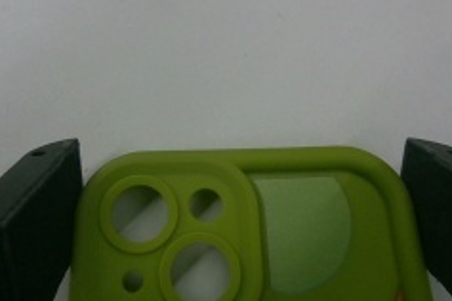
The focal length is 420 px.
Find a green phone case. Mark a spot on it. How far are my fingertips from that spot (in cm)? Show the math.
Where the fingertips would meet: at (240, 161), depth ≈ 11.4 cm
Green phone case: at (246, 261), depth ≈ 8.5 cm
Forward = object depth - fingertip depth = 8.5 - 11.4 = -2.9 cm
Right of the fingertips ≈ -0.1 cm
Down from the fingertips ≈ 1.9 cm
Straight-line distance = √(forward² + right² + down²) = √((-2.9)² + (-0.1)² + 1.9²) = 3.5 cm
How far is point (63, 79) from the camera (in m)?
0.126
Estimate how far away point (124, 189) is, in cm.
8.8
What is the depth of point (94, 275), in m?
0.086
